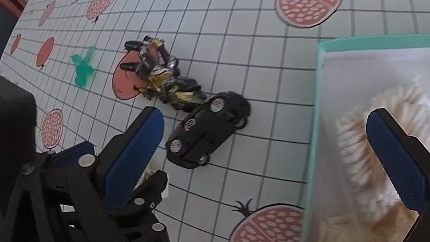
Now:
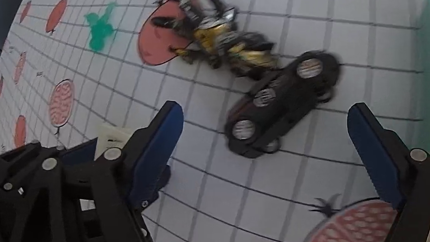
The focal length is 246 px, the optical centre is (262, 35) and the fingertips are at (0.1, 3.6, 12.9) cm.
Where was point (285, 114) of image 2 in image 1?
[205, 137]
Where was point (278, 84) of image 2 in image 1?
[199, 115]
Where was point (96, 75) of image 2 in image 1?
[81, 106]
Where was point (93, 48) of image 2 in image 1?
[78, 84]
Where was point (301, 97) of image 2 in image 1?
[216, 124]
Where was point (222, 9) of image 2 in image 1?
[167, 60]
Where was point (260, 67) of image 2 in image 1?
[191, 103]
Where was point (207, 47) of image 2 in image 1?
[157, 88]
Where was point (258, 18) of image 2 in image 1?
[197, 64]
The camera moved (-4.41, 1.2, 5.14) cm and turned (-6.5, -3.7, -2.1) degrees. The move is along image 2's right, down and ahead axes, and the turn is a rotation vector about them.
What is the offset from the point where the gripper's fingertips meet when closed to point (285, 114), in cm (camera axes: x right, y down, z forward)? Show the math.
Match in image 1: (205, 137)
Lens distortion: too large to triangulate
Depth by eye ~ 11.9 cm
Right of the camera ~ 1.2 cm
Down from the camera ~ 4.0 cm
Offset = (right, down, depth) - fingertips = (1.2, 4.0, 11.9) - (0.1, 3.6, 12.9) = (1.1, 0.4, -1.0) cm
Between the fingers? yes
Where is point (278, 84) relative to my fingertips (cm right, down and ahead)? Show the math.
Match in image 1: (199, 115)
Lens distortion: too large to triangulate
Depth by eye ~ 11.9 cm
Right of the camera = (x - centre x) * depth / focal length = (278 - 262) * 11.9 / 246 = 0.8 cm
Down from the camera = (y - centre y) * depth / focal length = (84 - 35) * 11.9 / 246 = 2.4 cm
Offset = (right, down, depth) - fingertips = (0.8, 2.4, 11.9) - (0.1, 3.6, 12.9) = (0.7, -1.2, -1.0) cm
Between the fingers? maybe
